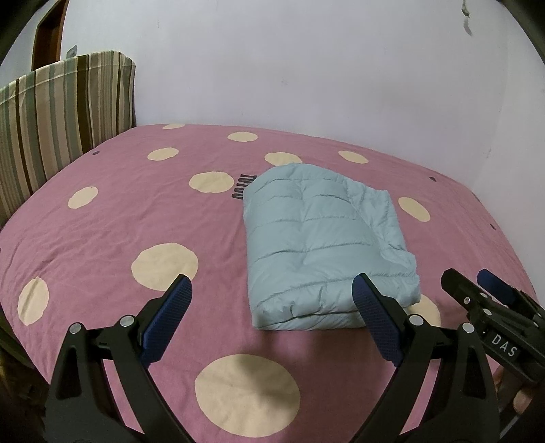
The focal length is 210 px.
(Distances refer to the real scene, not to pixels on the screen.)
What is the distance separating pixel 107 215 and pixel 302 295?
38.7cm

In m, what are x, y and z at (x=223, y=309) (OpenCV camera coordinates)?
(-0.057, 0.105, 0.227)

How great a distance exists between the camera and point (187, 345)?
184mm

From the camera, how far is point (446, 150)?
26.16 inches

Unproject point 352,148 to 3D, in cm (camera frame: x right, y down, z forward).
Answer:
(29.8, -26.6, 71.9)

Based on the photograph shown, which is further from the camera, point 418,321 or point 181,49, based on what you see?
point 181,49

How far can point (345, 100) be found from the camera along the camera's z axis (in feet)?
2.22

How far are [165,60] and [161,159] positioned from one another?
23.28 inches

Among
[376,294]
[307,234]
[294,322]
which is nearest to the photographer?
[376,294]

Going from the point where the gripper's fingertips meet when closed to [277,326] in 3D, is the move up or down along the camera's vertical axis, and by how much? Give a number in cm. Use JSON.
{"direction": "down", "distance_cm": 7.7}

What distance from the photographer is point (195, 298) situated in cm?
23.3

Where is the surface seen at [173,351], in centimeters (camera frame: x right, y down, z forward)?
(-10.5, 14.0, 17.5)

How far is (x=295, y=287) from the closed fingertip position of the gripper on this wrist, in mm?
87

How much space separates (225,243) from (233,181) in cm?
19.0

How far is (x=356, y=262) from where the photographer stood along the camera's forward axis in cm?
23.0

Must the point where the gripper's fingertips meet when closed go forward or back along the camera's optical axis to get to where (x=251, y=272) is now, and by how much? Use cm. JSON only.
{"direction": "forward", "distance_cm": 10.7}

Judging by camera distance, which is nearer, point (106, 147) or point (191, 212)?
point (191, 212)

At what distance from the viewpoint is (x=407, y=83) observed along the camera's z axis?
1.846 ft

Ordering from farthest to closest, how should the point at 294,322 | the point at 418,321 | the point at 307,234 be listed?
the point at 307,234
the point at 294,322
the point at 418,321

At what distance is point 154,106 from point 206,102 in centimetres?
30.1

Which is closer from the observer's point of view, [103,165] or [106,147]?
[103,165]

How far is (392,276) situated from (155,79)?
1.12 m

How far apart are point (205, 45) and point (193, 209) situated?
2.455ft

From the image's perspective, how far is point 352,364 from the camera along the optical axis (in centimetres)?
18.2

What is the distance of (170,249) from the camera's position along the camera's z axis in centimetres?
28.2

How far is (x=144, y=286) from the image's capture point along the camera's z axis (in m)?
0.23

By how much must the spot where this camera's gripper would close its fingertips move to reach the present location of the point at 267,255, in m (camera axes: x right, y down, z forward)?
(-0.006, 0.007, 0.117)
